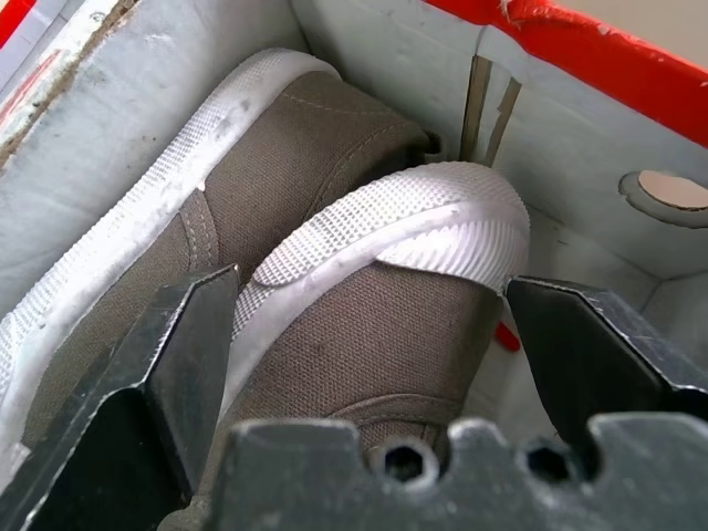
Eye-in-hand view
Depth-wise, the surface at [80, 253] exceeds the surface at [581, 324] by four centimetres.
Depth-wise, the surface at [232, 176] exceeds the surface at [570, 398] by four centimetres.
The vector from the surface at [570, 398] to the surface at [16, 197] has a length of twelve centimetres.
